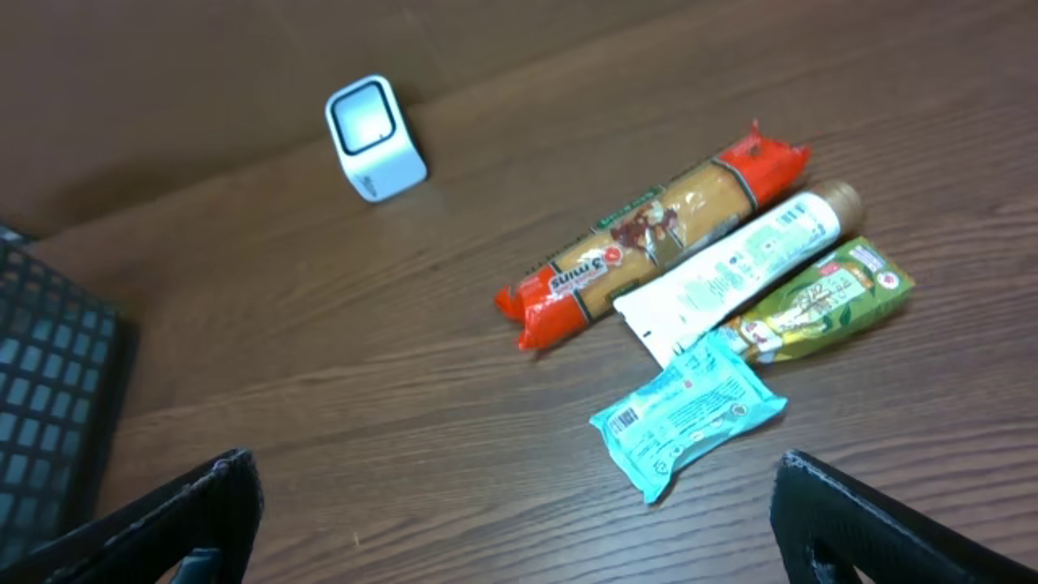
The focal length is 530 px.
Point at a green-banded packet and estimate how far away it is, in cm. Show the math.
Location: (852, 289)
Endpoints: (745, 359), (890, 262)
Size in the image = √((890 - 745)² + (359 - 262)²) = 174 px
True size ≈ 12.9 cm
Distance from the camera = focal length × true size / size in the image = 530 × 12.9 / 174 = 39.3 cm
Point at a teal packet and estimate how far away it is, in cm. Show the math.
Location: (704, 403)
Endpoints: (617, 463), (749, 369)
Size in the image = √((749 - 617)² + (463 - 369)²) = 162 px
True size ≈ 12.5 cm
Distance from the camera = focal length × true size / size in the image = 530 × 12.5 / 162 = 40.9 cm
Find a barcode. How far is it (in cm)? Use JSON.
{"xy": [625, 419], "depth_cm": 41.7}
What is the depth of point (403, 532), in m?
0.461
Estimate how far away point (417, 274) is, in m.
0.590
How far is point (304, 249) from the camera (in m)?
0.671
